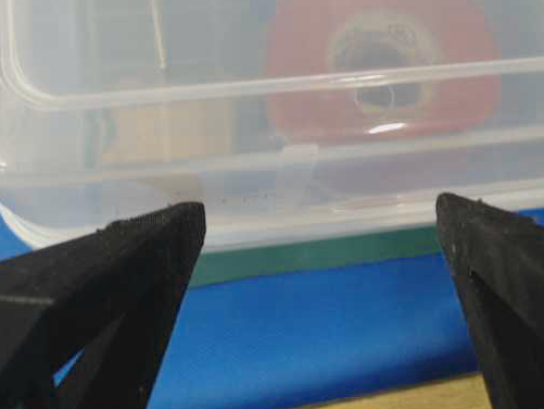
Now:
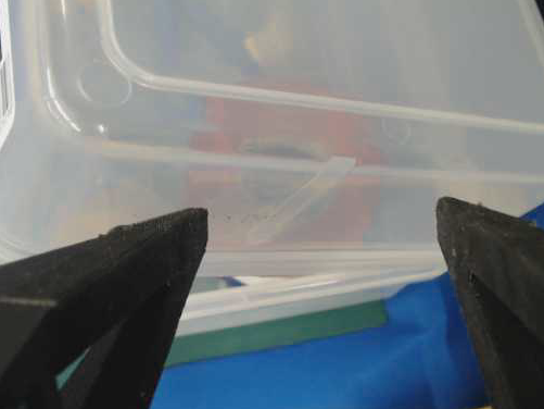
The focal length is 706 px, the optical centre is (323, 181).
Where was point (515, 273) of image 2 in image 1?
on the gripper
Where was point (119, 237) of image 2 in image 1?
on the gripper
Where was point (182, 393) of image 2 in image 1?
[227, 288]
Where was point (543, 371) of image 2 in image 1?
on the gripper
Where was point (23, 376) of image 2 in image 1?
on the gripper
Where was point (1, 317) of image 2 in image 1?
on the gripper
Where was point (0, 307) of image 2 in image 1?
on the gripper
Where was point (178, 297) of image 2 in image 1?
on the gripper
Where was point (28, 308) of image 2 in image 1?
on the gripper
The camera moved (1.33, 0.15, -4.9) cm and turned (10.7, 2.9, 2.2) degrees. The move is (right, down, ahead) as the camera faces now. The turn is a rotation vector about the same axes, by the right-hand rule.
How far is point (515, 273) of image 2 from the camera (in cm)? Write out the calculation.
Same point in image 1: it moves with the camera, so can't triangulate
Depth by eye ≈ 10.6 cm
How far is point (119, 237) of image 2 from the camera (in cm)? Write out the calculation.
Same point in image 1: it moves with the camera, so can't triangulate
Depth by eye ≈ 11.7 cm
